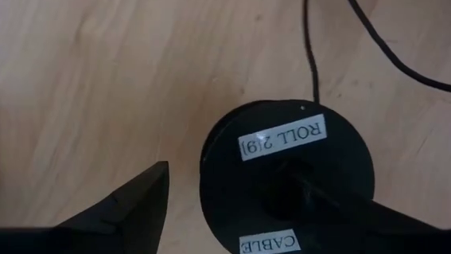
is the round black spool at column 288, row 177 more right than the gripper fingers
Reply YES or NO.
YES
